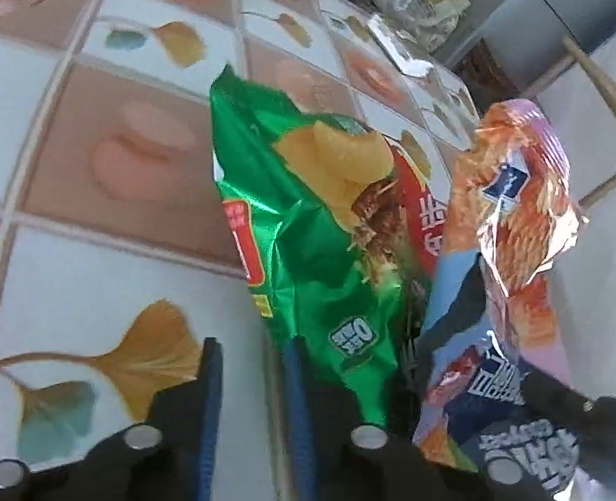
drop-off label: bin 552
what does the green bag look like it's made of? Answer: It looks like thin, shiny plastic or foil packaging film.
Taking depth into account, what's the distance between pixel (x=39, y=239) and the green chip bag at (x=312, y=224)? Round it. Answer: 9 centimeters
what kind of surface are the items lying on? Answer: Tiled surface with a leaf pattern
how far away is the green chip bag at (x=312, y=224) from the camera in this shot
Round it. Answer: 13 centimeters
Estimate the camera's range to pixel (x=612, y=203). Round it. Answer: 127 centimeters
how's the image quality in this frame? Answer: It's somewhat soft and low-res, with fine print on the packaging hard to make out.
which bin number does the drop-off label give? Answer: The label gives bin 552.
Find the depth of pixel (x=204, y=305). Round it. Answer: 15 centimeters
